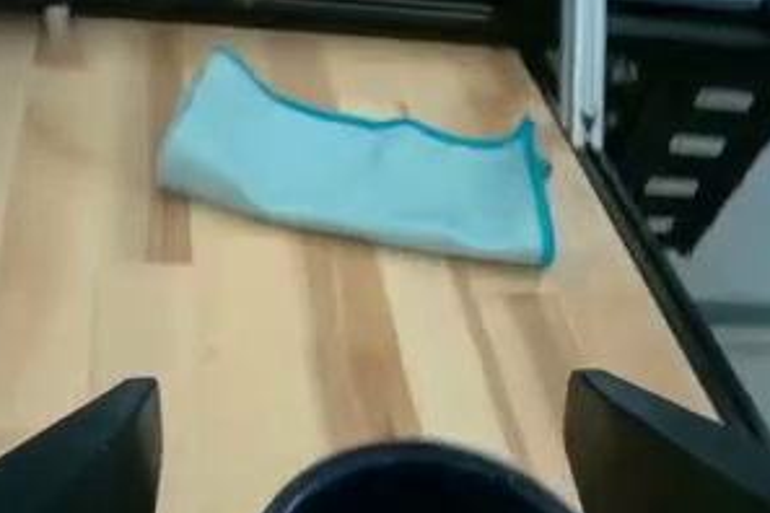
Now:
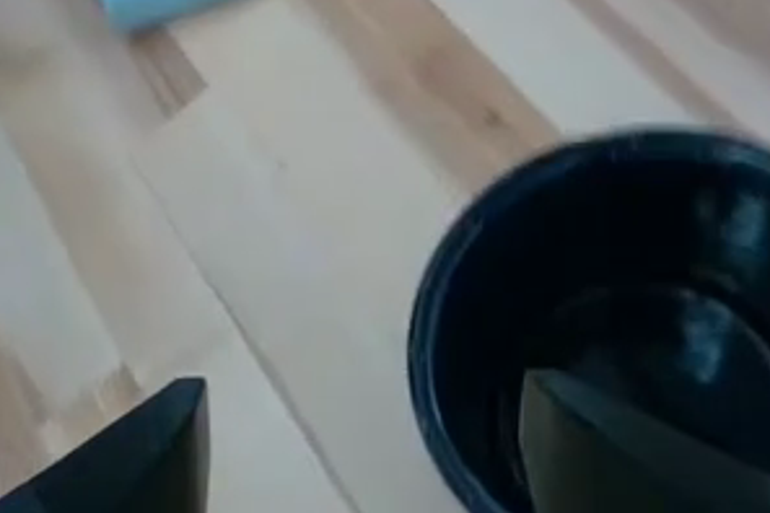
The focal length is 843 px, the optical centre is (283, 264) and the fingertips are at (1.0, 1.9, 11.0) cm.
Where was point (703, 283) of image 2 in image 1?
out of view
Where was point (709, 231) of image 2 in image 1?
out of view
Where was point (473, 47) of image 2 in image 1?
[402, 373]
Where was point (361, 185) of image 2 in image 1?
[259, 408]
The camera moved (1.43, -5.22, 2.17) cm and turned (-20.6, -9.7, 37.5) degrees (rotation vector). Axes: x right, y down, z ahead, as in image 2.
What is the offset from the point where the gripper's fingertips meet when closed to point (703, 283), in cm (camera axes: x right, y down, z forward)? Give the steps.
Same point in image 1: out of view, so can't triangulate
Depth ≈ 25.0 cm
Right of the camera = (x − centre x) × depth / focal length = (703 − 283) × 25.0 / 843 = 12.5 cm
Down from the camera = (y − centre y) × depth / focal length = (283 − 264) × 25.0 / 843 = 0.6 cm
Offset = (right, down, depth) − fingertips = (12.5, 0.6, 25.0) − (1.0, 1.9, 11.0) = (11.5, -1.3, 14.0) cm
If I closed now, would that point be between the fingertips? no
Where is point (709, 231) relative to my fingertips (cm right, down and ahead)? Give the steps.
Same point in image 1: out of view, so can't triangulate
Depth ≈ 21.8 cm
Right of the camera = (x − centre x) × depth / focal length = (709 − 283) × 21.8 / 843 = 11.0 cm
Down from the camera = (y − centre y) × depth / focal length = (231 − 264) × 21.8 / 843 = -0.9 cm
Offset = (right, down, depth) − fingertips = (11.0, -0.9, 21.8) − (1.0, 1.9, 11.0) = (10.0, -2.8, 10.8) cm
If I closed now, would that point be between the fingertips? no
